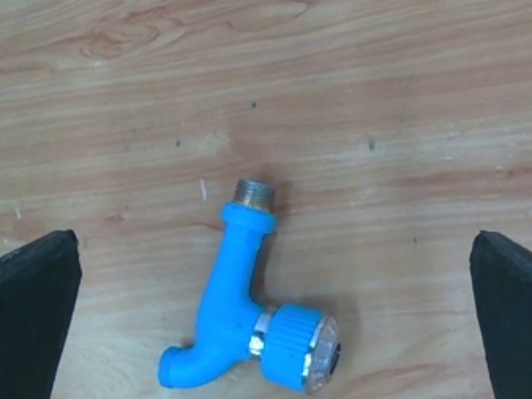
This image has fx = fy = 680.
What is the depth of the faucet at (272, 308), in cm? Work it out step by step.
True size ≈ 6.8 cm
Endpoints: (208, 282), (339, 336)
Size in the image = √((339 - 208)² + (336 - 282)²) = 142 px
Depth = focal length · true size / size in the image = 680 · 6.8 / 142 = 32.6 cm
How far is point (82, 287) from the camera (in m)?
0.360
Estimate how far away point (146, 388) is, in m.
0.346
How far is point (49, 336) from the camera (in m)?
0.133
